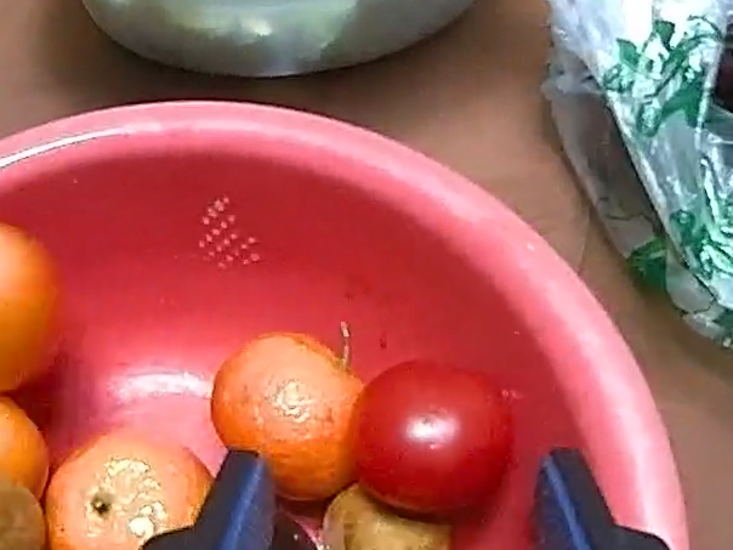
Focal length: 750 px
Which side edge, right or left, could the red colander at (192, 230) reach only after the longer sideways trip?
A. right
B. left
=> A
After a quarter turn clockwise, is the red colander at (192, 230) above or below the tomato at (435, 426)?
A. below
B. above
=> B
